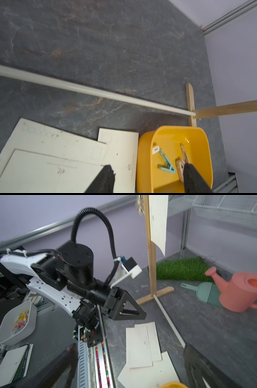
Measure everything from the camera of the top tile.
(1) What's the spacing between the jaw tips and the white round rod at (73, 85), in centimeters?
Solution: 20.7 cm
